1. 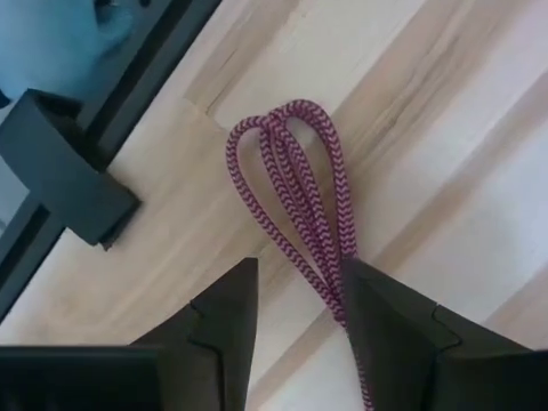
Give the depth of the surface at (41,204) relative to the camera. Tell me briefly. About 13.5 centimetres.
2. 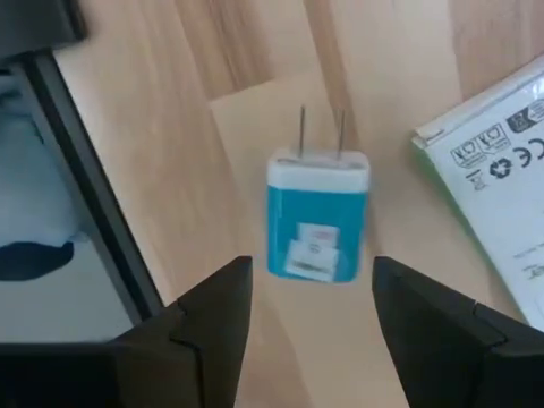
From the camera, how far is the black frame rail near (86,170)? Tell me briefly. Estimated at 15.3 centimetres.
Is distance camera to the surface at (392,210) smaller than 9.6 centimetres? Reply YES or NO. NO
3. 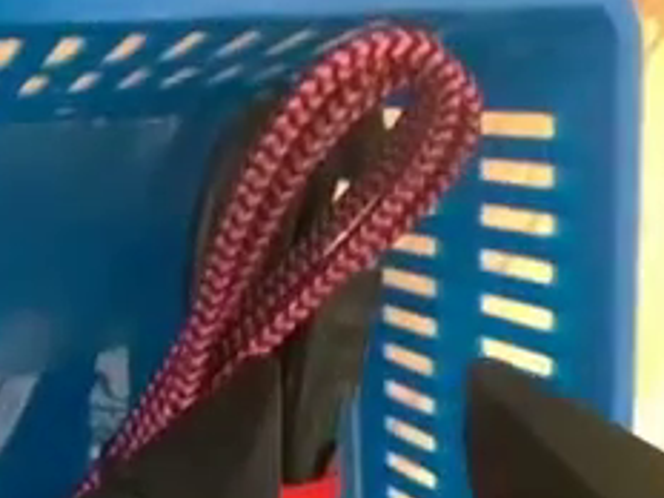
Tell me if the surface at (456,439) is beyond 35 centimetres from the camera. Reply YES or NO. NO
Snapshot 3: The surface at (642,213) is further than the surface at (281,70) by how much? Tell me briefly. by 7.5 centimetres
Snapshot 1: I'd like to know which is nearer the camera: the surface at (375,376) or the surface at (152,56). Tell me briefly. The surface at (375,376).
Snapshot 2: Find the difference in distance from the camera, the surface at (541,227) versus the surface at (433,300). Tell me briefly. Something like 4.9 centimetres.
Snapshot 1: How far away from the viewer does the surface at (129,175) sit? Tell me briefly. Looks like 13.3 centimetres.
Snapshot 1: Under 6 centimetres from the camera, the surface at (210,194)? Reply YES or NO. NO
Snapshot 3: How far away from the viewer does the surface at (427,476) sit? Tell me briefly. Somewhere near 16.2 centimetres.
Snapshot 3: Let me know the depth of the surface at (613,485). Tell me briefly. Around 7.5 centimetres.
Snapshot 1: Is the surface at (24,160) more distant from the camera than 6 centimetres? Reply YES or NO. YES
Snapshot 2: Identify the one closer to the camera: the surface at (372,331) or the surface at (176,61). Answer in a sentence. That would be the surface at (176,61).
